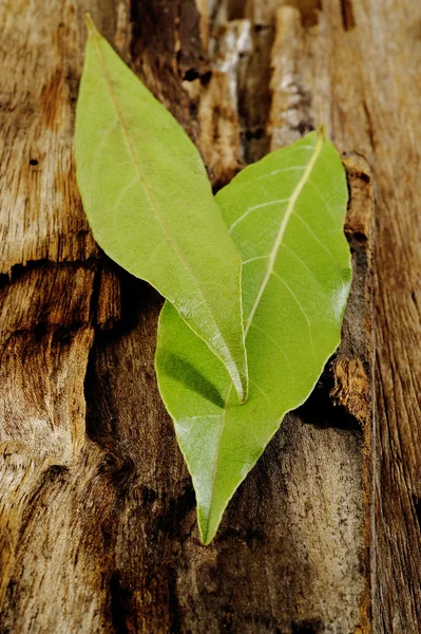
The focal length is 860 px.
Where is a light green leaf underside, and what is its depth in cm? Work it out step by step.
Position in the image: (273, 317)
Opposite edges: (201, 533), (321, 136)
Span in pixels = √((321 - 201)² + (533 - 136)²) = 415 px
Real span ≈ 8.0 cm
Distance = focal length × real span / span in pixels = 860 × 8.0 / 415 = 16.6 cm
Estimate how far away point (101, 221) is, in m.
0.17
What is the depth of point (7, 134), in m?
0.22
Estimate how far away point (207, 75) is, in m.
0.25
